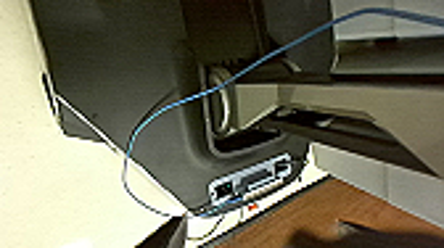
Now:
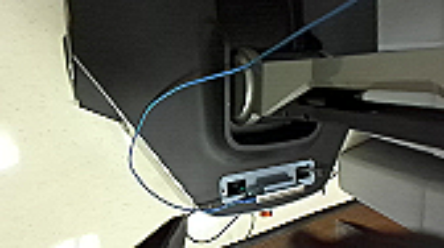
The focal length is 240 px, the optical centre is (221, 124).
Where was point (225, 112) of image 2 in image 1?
[206, 126]
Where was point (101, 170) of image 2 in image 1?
[91, 186]
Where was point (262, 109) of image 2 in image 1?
[239, 123]
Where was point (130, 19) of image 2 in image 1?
[106, 52]
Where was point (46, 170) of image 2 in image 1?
[35, 194]
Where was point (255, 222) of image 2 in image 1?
[244, 212]
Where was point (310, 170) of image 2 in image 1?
[287, 163]
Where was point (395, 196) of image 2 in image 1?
[363, 169]
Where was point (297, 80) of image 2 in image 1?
[266, 101]
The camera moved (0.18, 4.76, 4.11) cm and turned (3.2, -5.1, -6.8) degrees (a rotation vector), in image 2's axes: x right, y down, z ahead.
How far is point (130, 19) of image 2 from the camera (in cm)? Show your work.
In image 1: (106, 52)
Lens distortion: small
With the camera's turn undone = (106, 52) rotated by (-3.2, 5.1, 6.8) degrees = (141, 57)
Parallax in y = 57 - 19 = 38 px
Pixels from centre = 57 - 124 = -67 px
Depth = (focal length * move down - pixels from centre * move ahead) / parallax = (240 * 4.76 - (-67) * 4.11) / 38 = (1142.4 - (-275.37)) / 38 = 1417.77 / 38 = 37.3 cm
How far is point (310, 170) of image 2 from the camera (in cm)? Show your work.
In image 1: (287, 163)
Lens distortion: small
With the camera's turn undone = (287, 163) rotated by (-3.2, 5.1, 6.8) degrees = (305, 187)
Parallax in y = 187 - 170 = 17 px
Pixels from centre = 187 - 124 = 63 px
Depth = (focal length * move down - pixels from centre * move ahead) / parallax = (240 * 4.76 - 63 * 4.11) / 17 = (1142.4 - 258.93) / 17 = 883.47 / 17 = 52.0 cm
